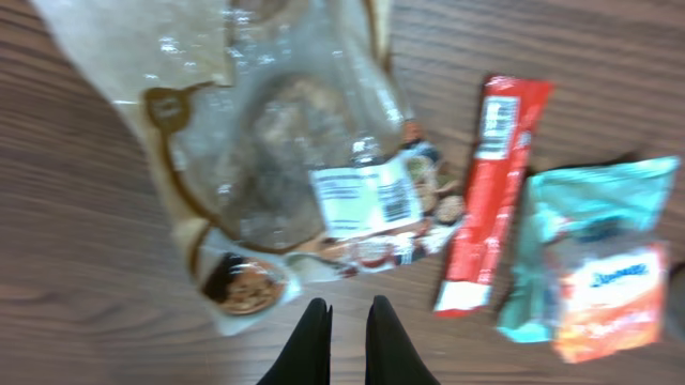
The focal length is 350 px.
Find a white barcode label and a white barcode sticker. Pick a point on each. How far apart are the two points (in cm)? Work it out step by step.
White barcode label: at (500, 106), depth ~ 17.8 cm
White barcode sticker: at (369, 203), depth ~ 16.9 cm
Gap across the image ~ 8.4 cm
Depth gap = 17.8 - 16.9 = 0.9 cm
Distance = sqrt(gap across the image**2 + depth gap**2) = sqrt(8.4**2 + 0.9**2) = 8.4 cm
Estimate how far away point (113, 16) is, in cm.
13.9
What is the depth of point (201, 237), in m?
0.17
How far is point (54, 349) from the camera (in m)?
0.23
